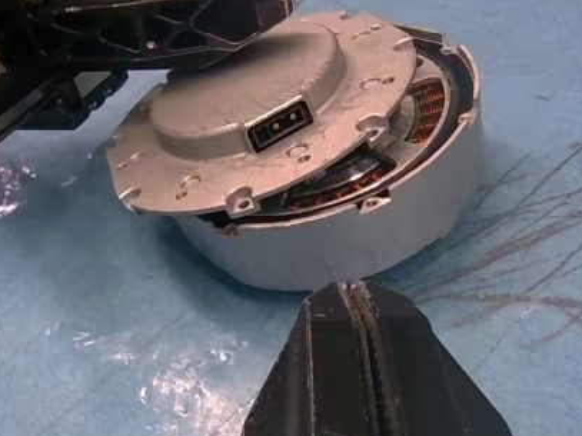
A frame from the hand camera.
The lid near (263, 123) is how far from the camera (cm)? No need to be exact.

14 cm

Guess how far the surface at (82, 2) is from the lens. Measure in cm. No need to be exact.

16 cm

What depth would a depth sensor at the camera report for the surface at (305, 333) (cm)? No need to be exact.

8 cm

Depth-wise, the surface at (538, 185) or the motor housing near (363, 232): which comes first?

The motor housing near (363, 232)

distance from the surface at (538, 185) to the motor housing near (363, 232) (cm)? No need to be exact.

6 cm

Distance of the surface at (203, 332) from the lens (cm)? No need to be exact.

16 cm

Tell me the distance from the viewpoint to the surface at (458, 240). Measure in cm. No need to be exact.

16 cm

